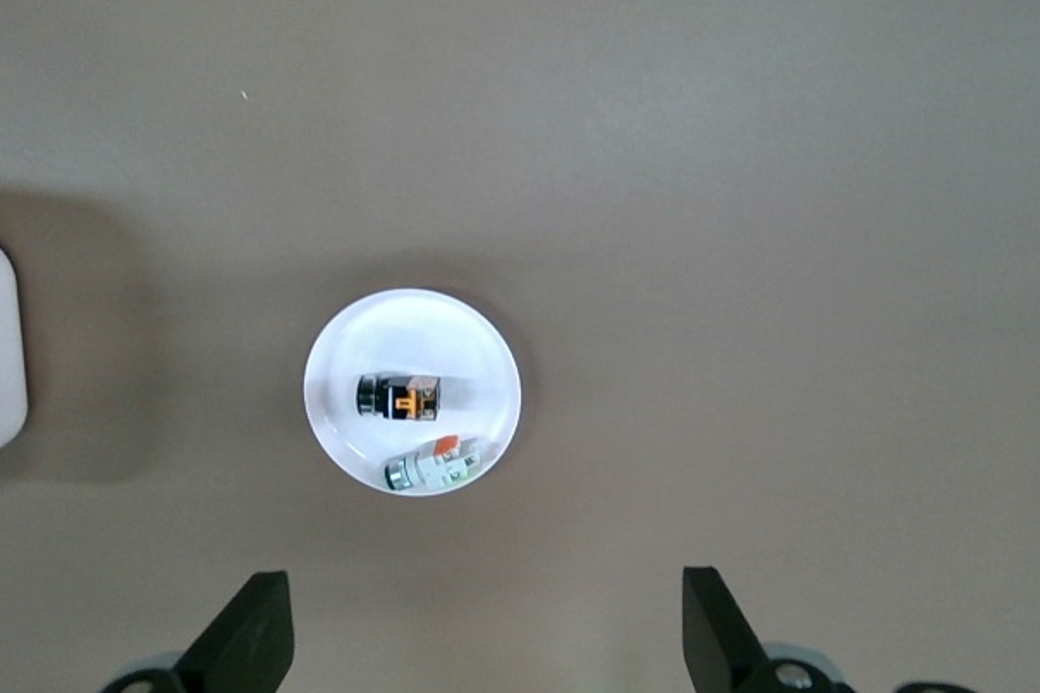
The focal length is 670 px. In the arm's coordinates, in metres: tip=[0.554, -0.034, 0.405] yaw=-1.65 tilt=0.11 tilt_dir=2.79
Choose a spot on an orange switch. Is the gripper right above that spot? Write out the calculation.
Orange switch: pixel (403, 394)
Where the gripper would land: (526, 302)
Offset right in the image ~ -0.101 m
Offset up in the image ~ -0.069 m
Image right, in the arm's axes = (cos(yaw), sin(yaw)) = (cos(-1.65), sin(-1.65)) = (-0.079, -0.997)
Image up, in the arm's axes = (-sin(yaw), cos(yaw)) = (0.997, -0.079)
Move = offset right * image right + offset up * image up = -0.101 * (-0.079, -0.997) + (-0.069) * (0.997, -0.079) = (-0.061, 0.106) m
Goal = tip + move = (0.554, -0.034) + (-0.061, 0.106) = (0.493, 0.072) m
Length of the move = sqrt((-0.061)**2 + 0.106**2) = 0.122 m
Lined up (within 0.02 m)? 0.122 >= 0.02, so no
